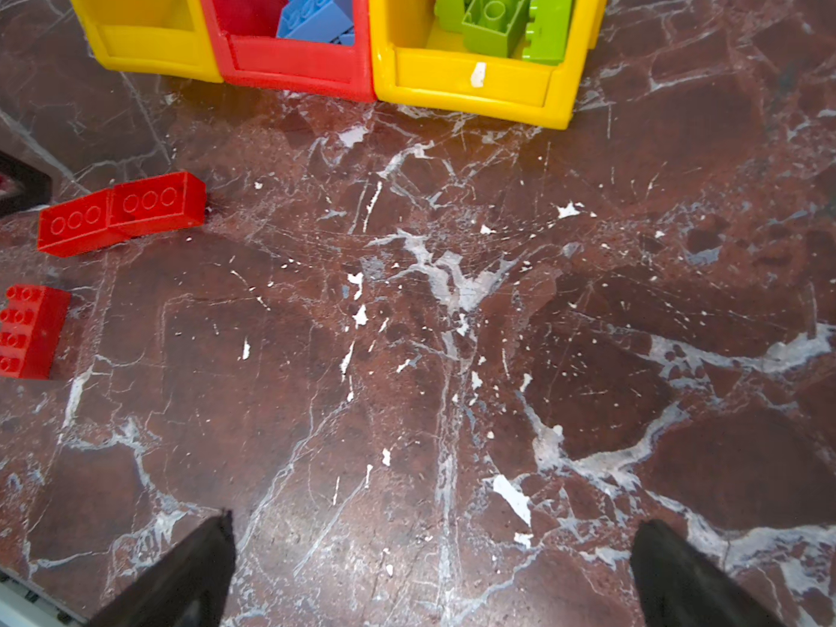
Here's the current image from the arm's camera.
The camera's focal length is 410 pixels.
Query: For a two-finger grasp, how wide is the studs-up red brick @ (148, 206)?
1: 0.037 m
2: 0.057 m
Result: 1
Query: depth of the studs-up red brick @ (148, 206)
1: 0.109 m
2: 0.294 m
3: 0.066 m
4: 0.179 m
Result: 2
